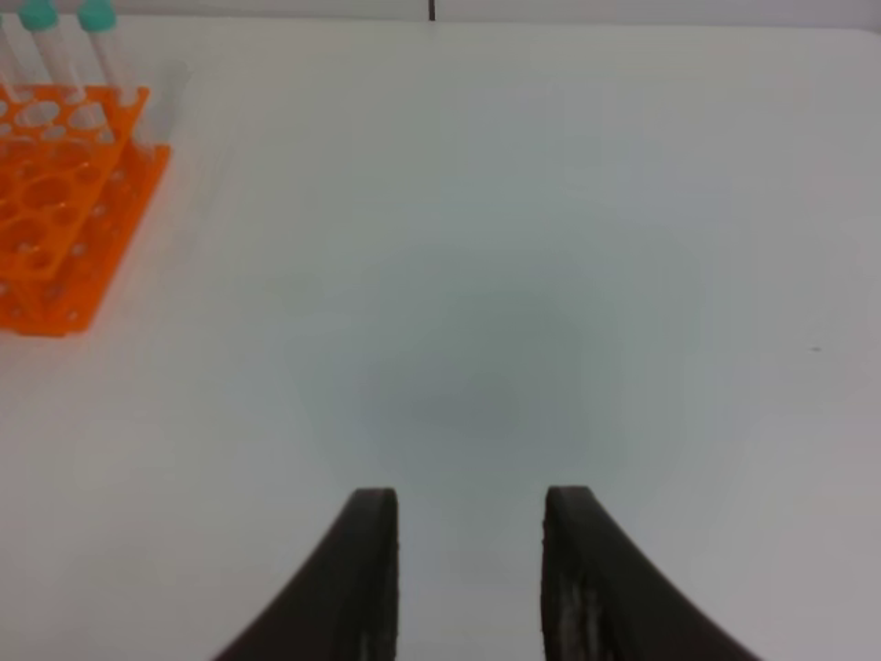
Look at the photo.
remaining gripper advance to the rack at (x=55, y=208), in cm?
32.8 cm or so.
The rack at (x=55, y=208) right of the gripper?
No
